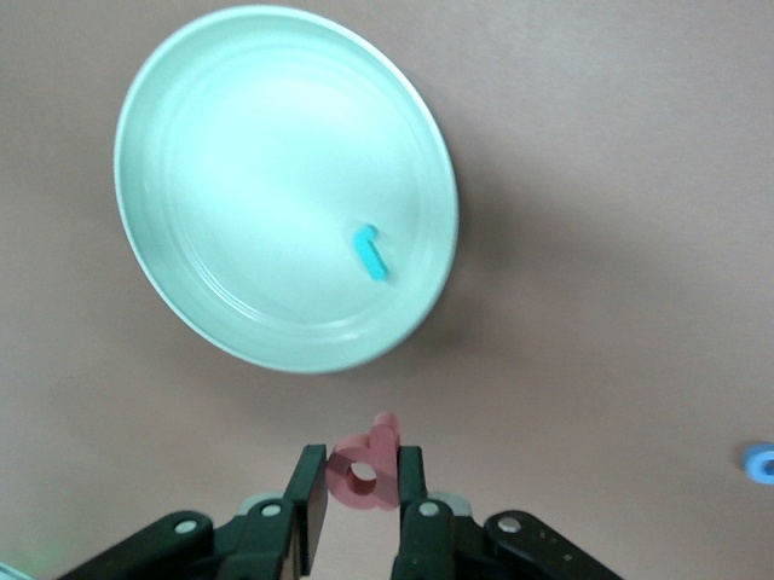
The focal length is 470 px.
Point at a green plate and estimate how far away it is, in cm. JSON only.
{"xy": [286, 187], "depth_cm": 27.3}
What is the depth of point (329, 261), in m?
0.284
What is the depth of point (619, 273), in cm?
25.7
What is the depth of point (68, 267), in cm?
33.0
